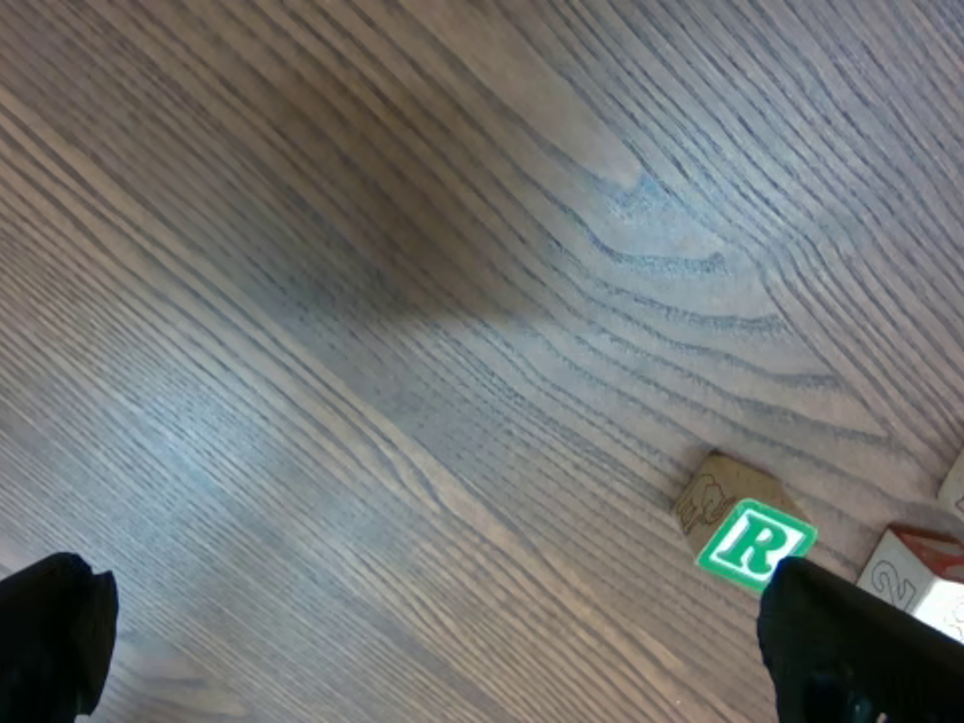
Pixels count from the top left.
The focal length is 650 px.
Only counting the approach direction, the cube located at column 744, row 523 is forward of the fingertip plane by 3.9in.
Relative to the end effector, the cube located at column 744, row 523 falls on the right.
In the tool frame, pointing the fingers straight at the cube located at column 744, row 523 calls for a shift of 4.3in right and 2.7in down.
